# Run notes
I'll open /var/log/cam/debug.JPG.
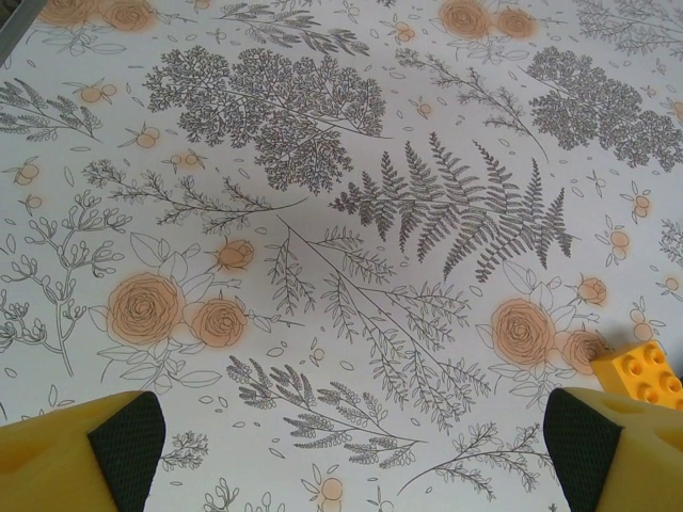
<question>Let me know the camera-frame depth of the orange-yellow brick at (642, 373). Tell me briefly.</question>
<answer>Maybe 9 inches.</answer>
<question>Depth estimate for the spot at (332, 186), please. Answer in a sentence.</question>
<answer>That's 10 inches.</answer>
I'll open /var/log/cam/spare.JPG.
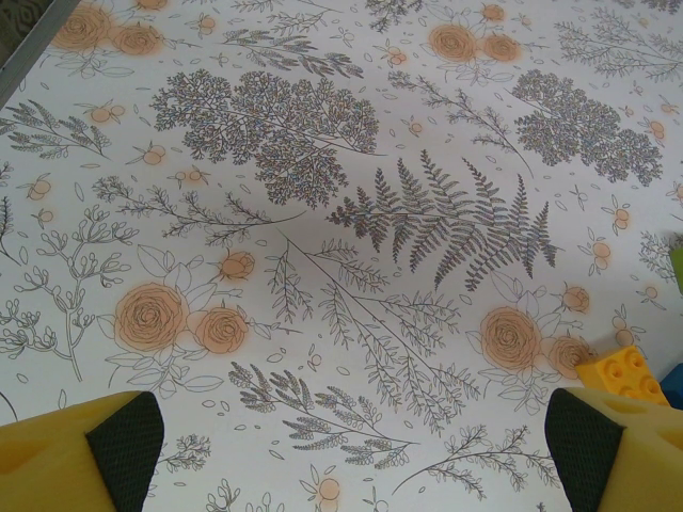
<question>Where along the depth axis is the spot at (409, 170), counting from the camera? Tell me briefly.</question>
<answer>11 inches or so.</answer>
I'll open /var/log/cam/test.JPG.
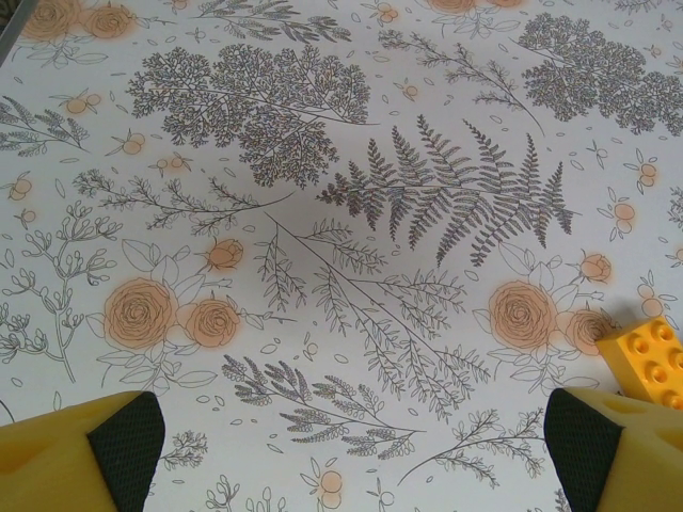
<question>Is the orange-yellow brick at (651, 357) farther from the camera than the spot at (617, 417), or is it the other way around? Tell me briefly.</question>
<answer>Farther: the orange-yellow brick at (651, 357)</answer>
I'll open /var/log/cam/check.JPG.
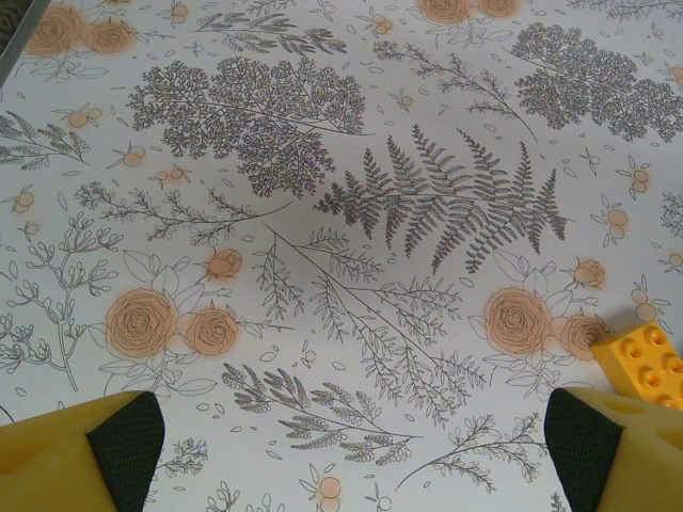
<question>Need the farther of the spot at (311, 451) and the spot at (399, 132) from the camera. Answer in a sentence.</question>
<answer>The spot at (399, 132) is further.</answer>
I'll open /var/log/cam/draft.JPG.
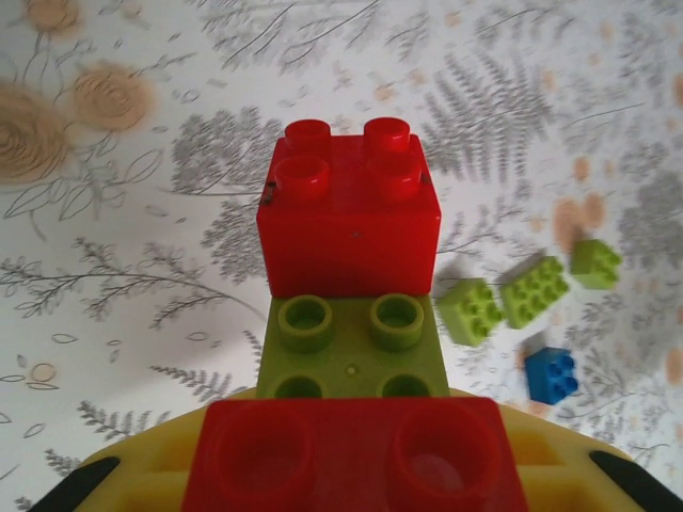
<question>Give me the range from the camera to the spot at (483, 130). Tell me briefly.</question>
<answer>About 12 inches from the camera.</answer>
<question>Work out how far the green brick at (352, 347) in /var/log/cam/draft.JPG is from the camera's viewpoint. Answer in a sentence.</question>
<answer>Its depth is about 3 inches.</answer>
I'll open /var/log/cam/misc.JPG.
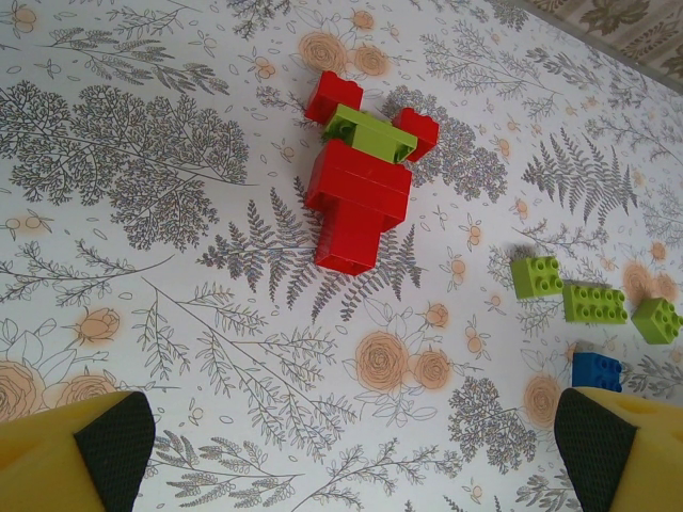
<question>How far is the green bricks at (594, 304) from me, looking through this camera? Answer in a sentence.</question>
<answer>It's roughly 14 inches from the lens.</answer>
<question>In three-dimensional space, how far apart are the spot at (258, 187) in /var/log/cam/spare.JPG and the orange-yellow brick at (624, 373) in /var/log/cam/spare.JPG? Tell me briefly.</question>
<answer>Somewhere around 10 inches.</answer>
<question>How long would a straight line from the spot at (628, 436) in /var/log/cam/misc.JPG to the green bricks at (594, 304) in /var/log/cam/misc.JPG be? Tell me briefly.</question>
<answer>Roughly 13 inches in a straight line.</answer>
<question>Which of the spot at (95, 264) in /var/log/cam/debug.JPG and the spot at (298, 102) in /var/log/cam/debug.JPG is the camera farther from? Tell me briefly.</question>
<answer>The spot at (298, 102) in /var/log/cam/debug.JPG.</answer>
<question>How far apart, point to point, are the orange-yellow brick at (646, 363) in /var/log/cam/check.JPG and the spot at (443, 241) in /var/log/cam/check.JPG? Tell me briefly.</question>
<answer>About 5 inches, straight-line.</answer>
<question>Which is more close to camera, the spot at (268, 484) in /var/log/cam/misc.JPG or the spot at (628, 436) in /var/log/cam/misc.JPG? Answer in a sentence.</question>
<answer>The nearer one is the spot at (628, 436) in /var/log/cam/misc.JPG.</answer>
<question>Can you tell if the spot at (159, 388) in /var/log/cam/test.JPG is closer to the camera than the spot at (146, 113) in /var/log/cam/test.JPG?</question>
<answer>Yes</answer>
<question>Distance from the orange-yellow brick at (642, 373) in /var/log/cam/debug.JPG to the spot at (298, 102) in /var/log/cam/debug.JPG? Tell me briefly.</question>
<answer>Close to 10 inches.</answer>
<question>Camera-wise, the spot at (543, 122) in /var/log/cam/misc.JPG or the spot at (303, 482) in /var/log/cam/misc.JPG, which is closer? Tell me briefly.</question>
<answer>The spot at (303, 482) in /var/log/cam/misc.JPG, by the look of it.</answer>
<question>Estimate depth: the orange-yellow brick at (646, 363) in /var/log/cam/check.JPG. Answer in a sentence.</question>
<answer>I'd estimate 9 inches.</answer>
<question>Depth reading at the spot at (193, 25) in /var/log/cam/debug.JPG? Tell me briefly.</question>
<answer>Estimated at 11 inches.</answer>
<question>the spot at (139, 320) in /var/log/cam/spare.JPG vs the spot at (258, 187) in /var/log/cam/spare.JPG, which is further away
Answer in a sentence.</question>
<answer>It would be the spot at (258, 187) in /var/log/cam/spare.JPG.</answer>
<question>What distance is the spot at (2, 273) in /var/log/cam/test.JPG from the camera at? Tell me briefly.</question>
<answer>Roughly 9 inches from the viewpoint.</answer>
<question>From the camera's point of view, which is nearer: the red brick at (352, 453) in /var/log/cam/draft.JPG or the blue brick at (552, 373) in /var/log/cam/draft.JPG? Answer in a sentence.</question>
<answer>It's the red brick.</answer>
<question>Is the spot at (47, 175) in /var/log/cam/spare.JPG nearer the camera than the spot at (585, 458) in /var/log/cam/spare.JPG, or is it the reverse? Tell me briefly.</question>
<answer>The spot at (585, 458) in /var/log/cam/spare.JPG, I think.</answer>
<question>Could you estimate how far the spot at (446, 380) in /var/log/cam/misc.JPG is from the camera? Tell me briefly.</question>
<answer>Roughly 12 inches.</answer>
